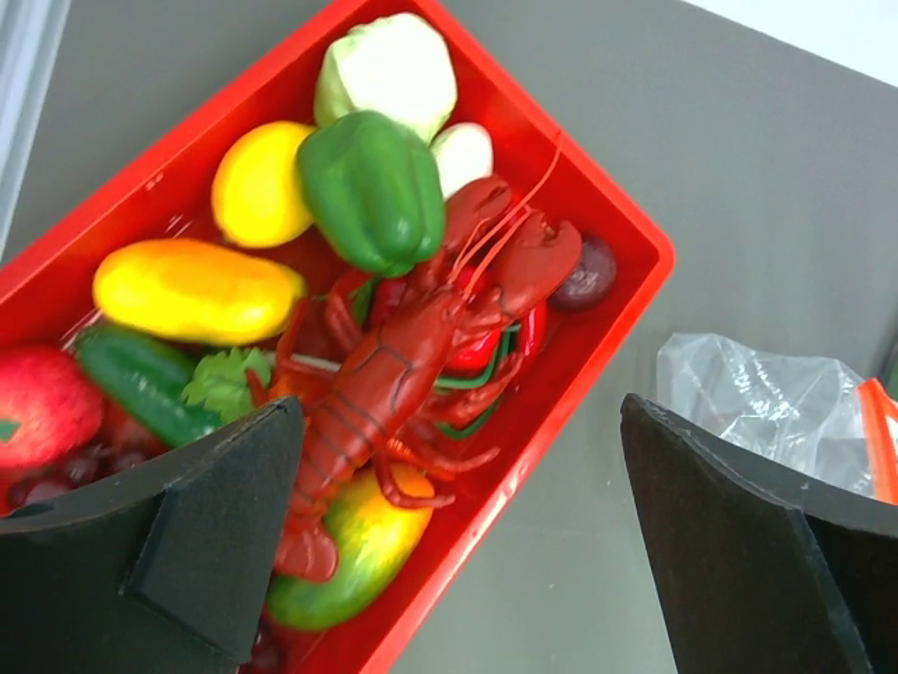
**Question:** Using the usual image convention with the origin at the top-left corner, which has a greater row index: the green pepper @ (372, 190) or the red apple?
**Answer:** the red apple

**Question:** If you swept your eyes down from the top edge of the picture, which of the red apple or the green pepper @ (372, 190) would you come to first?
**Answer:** the green pepper

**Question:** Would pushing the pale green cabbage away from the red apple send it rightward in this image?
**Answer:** yes

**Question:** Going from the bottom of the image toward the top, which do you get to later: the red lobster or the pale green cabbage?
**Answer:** the pale green cabbage

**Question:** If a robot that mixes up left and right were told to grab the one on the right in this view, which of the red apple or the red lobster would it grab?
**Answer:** the red apple

